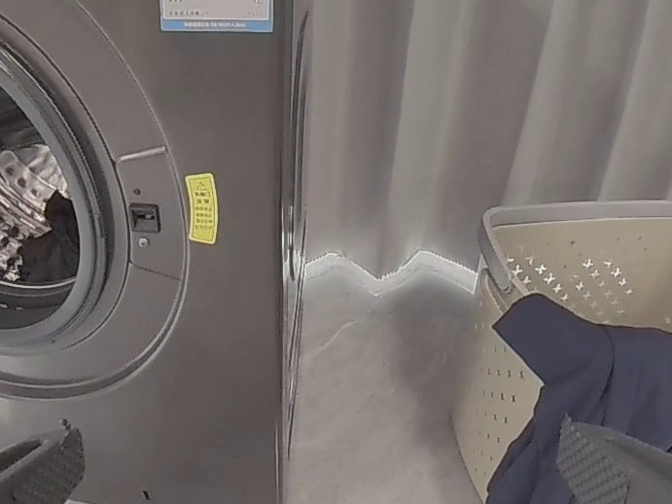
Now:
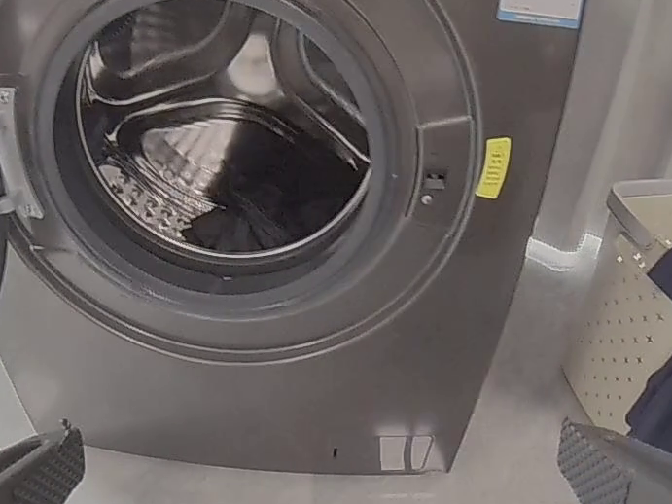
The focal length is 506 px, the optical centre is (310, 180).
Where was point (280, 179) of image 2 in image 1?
hidden
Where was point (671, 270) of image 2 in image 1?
[523, 320]
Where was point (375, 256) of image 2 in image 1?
[112, 299]
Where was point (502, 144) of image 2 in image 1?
[203, 181]
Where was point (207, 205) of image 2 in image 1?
[46, 228]
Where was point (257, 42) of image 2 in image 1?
hidden
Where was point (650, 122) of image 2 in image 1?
[577, 133]
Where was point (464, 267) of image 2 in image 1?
[207, 318]
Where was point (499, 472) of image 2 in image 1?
out of view
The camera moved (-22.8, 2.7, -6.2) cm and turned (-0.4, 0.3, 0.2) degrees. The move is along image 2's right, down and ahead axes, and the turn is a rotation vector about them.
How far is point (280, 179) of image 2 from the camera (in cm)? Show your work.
Match in image 1: hidden, so can't triangulate
Depth: about 71.7 cm
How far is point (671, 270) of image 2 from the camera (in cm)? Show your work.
Match in image 1: (523, 320)
Lens distortion: too large to triangulate
Depth: about 51.4 cm
